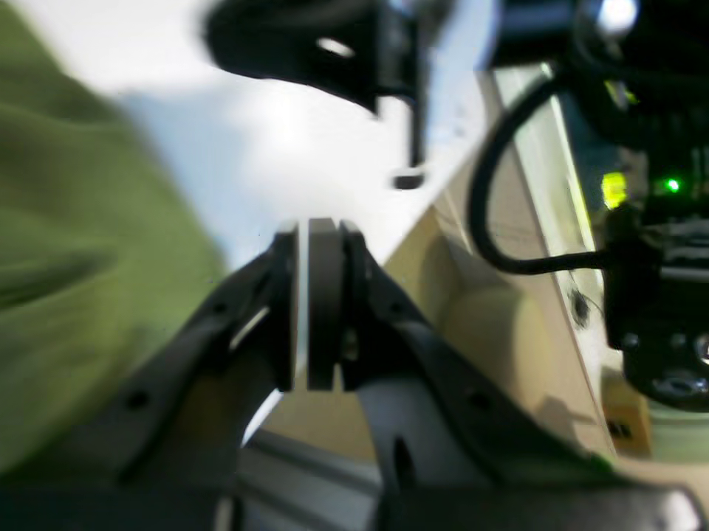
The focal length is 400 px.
[request] Let me know whether the point at (112, 195) is farther from the camera than 0.1 m. Answer in JSON.
[reply] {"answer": true}
[request] Estimate the real-world distance between the point at (74, 198) and the point at (38, 91). (Unit: m) Answer in JSON.
[reply] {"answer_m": 0.050}
[request] Of the point at (413, 370) and the point at (74, 198), which sits deeper in the scene? Answer in JSON.
[reply] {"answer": "point at (74, 198)"}
[request] how far the point at (413, 370) from the point at (112, 195)
(Unit: m) Answer in JSON.
[reply] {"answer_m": 0.184}
[request] Estimate the distance between the camera and the point at (209, 207). (Unit: m) Answer in JSON.
[reply] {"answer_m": 0.229}
[request] Which of the point at (38, 91) and the point at (566, 459) is the camera farther from? Answer in JSON.
[reply] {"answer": "point at (38, 91)"}
[request] Tell me if the point at (544, 473) is beyond 0.09 m from the camera. Answer in JSON.
[reply] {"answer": false}
[request] What's the straight distance from the point at (566, 459) over to the point at (209, 207), in m? Answer in JSON.
[reply] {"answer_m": 0.216}
